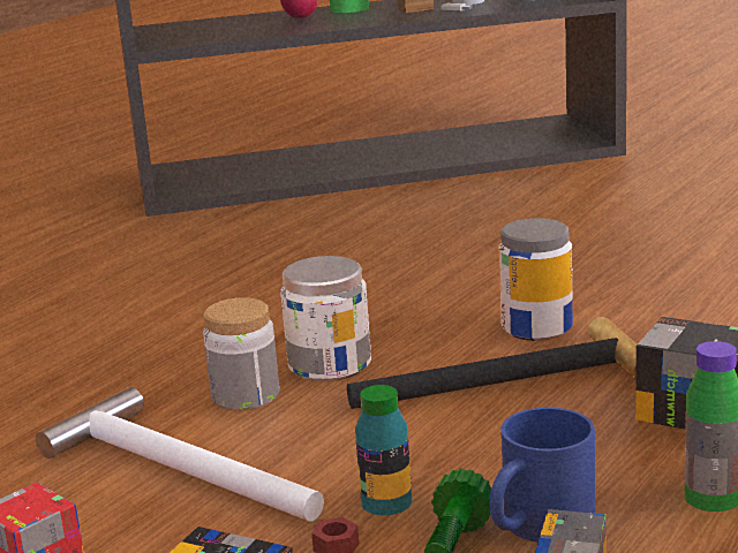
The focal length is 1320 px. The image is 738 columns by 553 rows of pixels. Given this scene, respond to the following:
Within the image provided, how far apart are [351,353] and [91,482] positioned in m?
0.294

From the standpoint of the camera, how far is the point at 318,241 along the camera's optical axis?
1.729 metres

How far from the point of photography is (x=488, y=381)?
1.283 meters

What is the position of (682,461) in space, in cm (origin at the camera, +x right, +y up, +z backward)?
(26.9, -15.9, -113.2)

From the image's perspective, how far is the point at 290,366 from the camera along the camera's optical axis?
1.345 m

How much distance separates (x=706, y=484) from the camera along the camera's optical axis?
1.047 metres

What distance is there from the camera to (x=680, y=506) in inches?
41.93

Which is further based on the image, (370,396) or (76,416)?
(76,416)

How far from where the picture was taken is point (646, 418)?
1.200 meters

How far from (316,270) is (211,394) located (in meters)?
0.162

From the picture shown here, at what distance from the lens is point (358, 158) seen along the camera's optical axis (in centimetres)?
202.6

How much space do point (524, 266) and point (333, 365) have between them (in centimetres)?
22.2

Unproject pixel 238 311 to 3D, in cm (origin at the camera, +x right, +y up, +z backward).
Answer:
(-12.6, -3.4, -126.5)

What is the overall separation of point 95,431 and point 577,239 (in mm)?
709

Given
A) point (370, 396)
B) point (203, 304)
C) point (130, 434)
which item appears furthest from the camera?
point (203, 304)

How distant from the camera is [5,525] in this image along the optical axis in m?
0.762
